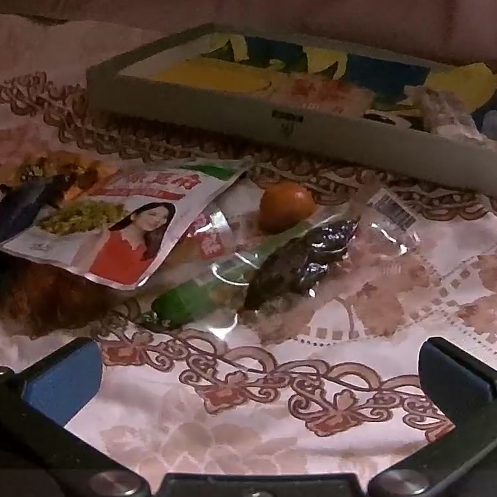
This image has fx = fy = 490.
Q1. Could you estimate how far the shallow grey box is from the camera?
[a] 29.3 inches
[b] 14.8 inches
A1. [b]

Q2. Looking at the picture, what's the actual width of the orange ball?
[a] 0.9 inches
[b] 0.7 inches
[c] 1.4 inches
A2. [c]

Q3. What's the length of the vector from the shallow grey box at pixel (121, 85) to the orange ball at pixel (285, 204)?
[a] 10.7 inches
[b] 7.3 inches
A3. [b]

